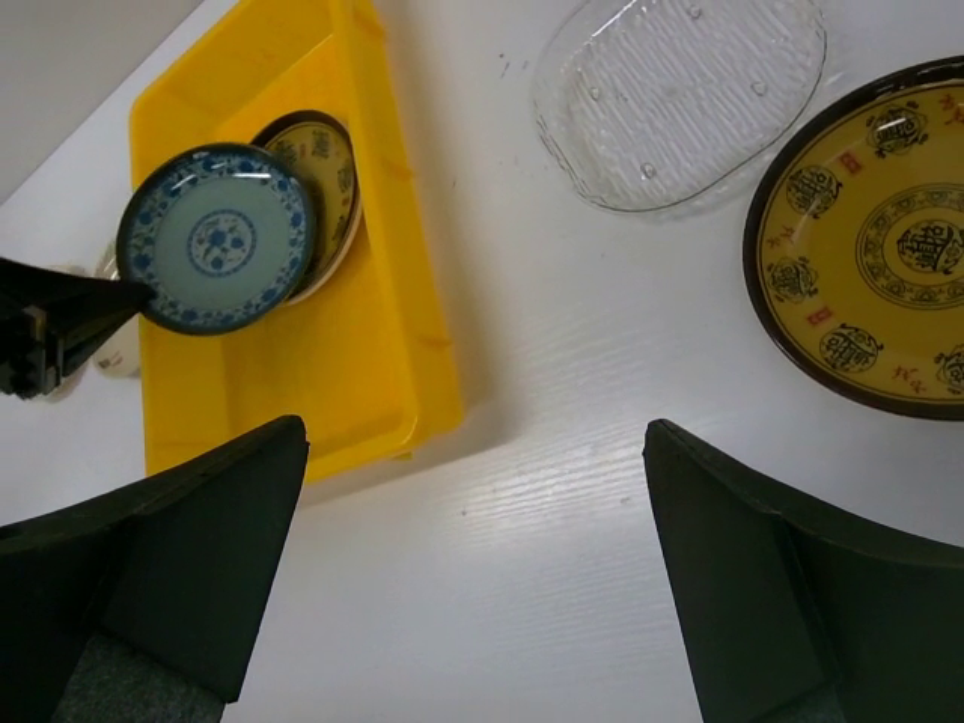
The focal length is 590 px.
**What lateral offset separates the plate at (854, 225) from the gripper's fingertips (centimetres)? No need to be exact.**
17 centimetres to the right

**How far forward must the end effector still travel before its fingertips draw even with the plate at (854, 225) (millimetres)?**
137 millimetres

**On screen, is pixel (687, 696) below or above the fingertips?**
below

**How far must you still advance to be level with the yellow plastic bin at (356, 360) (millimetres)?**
180 millimetres

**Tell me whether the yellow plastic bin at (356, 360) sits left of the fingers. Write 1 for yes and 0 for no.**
1

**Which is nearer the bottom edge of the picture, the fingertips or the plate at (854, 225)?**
the fingertips

